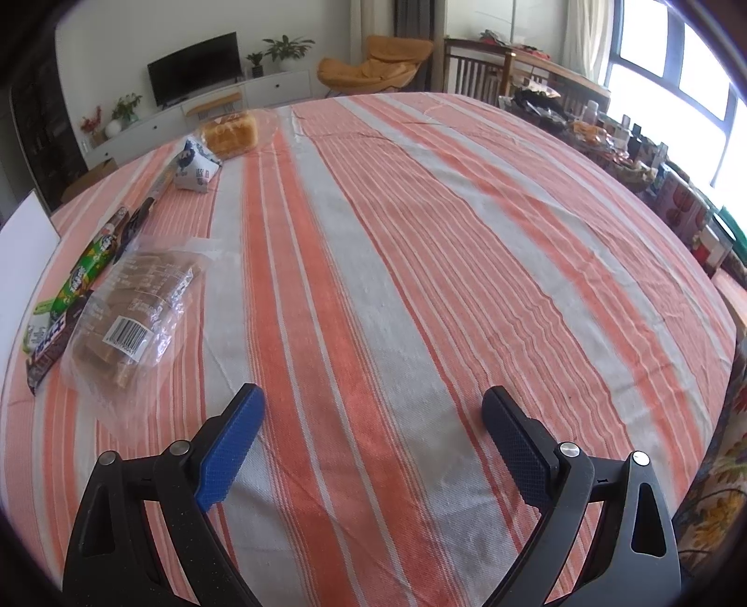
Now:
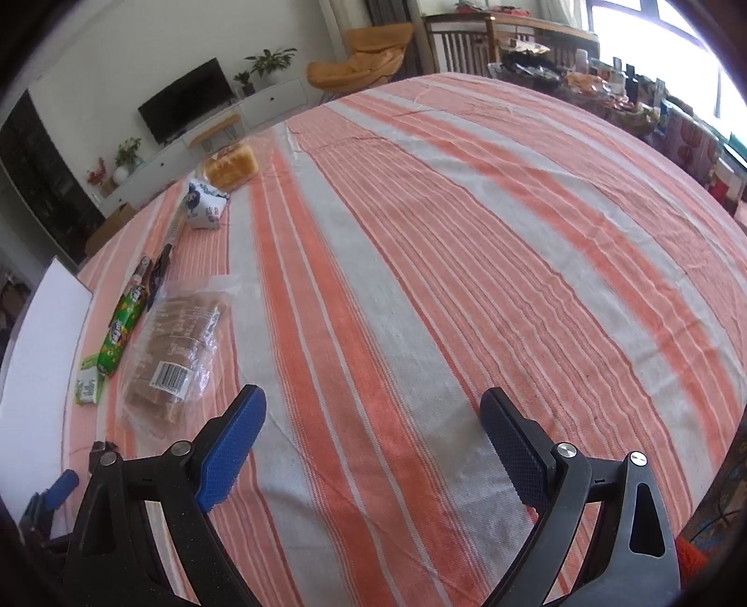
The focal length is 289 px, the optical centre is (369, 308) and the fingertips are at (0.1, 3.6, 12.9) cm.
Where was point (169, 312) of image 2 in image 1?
[138, 265]
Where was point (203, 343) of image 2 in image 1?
[169, 305]
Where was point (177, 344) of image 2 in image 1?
[141, 300]
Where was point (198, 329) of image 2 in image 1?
[166, 288]
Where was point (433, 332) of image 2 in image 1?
[423, 331]
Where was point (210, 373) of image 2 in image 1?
[171, 339]
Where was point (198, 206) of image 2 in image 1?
[190, 165]
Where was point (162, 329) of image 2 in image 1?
[128, 282]
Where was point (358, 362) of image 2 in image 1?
[340, 350]
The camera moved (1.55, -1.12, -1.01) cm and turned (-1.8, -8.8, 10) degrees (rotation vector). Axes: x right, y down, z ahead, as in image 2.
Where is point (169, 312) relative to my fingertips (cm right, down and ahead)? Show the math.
In image 1: (138, 265)
Lens distortion: too large to triangulate
Depth by eye ~ 18.5 cm
Right of the camera ~ -15.6 cm
Down from the camera ~ 0.3 cm
From the fingertips = (right, down, depth) - fingertips = (-15.6, 0.3, 18.5) - (0.1, 3.6, 12.9) = (-15.7, -3.3, 5.6) cm
Would the fingertips close on that exact spot? no
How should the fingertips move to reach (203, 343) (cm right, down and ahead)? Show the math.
In image 1: (169, 305)
Lens distortion: too large to triangulate
Depth by eye ~ 16.3 cm
Right of the camera ~ -10.7 cm
Down from the camera ~ 2.3 cm
From the fingertips = (right, down, depth) - fingertips = (-10.7, 2.3, 16.3) - (0.1, 3.6, 12.9) = (-10.8, -1.3, 3.4) cm
Would the fingertips close on that exact spot? no
